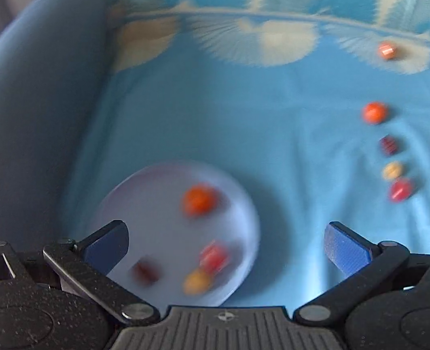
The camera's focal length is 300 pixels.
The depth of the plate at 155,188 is 37.7 centimeters.
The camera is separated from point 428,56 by 51.8 centimeters.
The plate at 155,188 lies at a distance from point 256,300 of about 18.3 centimeters.
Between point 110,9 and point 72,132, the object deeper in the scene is point 110,9.
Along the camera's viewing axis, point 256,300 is 31.7 centimeters out.
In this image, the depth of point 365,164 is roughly 40.0 centimeters.
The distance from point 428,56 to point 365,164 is 38.4 centimeters.
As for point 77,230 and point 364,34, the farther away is point 364,34.
